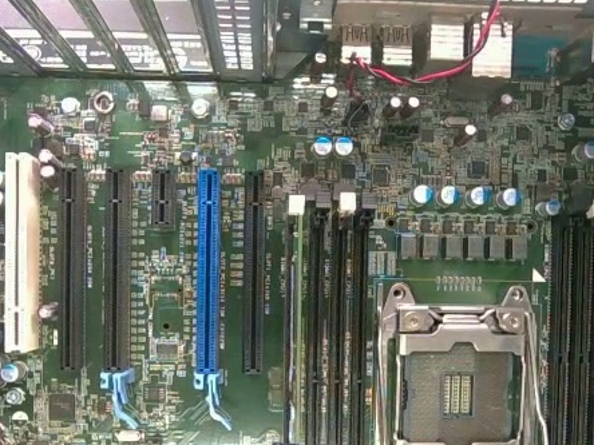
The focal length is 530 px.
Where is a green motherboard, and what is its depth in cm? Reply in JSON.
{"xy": [177, 370], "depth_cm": 24.2}
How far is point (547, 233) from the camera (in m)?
0.247
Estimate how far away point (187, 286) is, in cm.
24.1
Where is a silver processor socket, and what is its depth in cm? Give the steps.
Position in the image: (458, 386)
Opposite edges: (377, 392), (539, 392)
Size in the image = 539 - 377 = 162 px
Physical size ≈ 7.5 cm
Distance = focal length * physical size / size in the image = 530 * 7.5 / 162 = 24.5 cm
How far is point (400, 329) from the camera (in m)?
0.239
